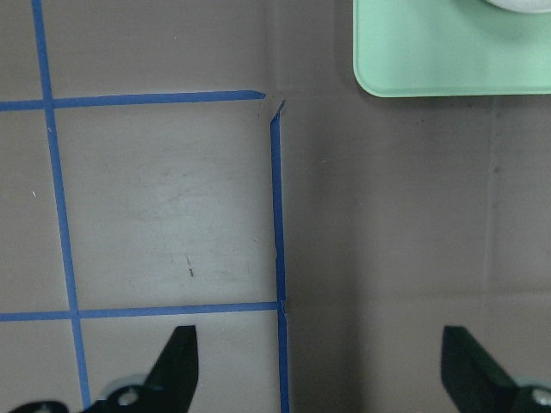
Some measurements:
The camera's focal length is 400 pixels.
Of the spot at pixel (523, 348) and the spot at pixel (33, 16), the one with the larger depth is the spot at pixel (523, 348).
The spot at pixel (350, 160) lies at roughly 44.5cm from the camera.
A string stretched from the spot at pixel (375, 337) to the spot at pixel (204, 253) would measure 22.7cm.
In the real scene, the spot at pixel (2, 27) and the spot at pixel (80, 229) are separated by 22.4cm, point to point.
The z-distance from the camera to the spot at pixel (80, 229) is 45.2cm.
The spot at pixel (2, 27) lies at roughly 41.2cm from the camera.
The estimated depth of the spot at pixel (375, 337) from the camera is 48.3cm.
